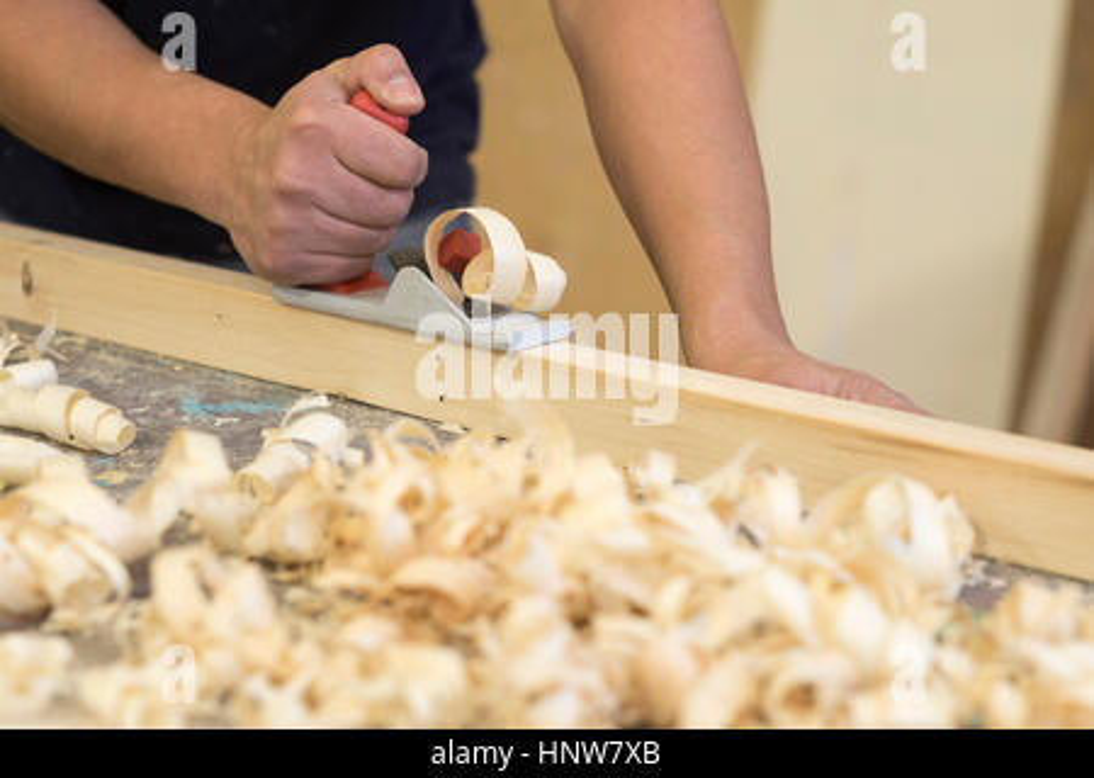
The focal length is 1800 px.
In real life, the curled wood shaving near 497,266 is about 7 centimeters long.
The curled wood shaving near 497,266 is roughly 4 centimeters across.
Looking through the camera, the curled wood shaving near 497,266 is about 84 centimeters away.
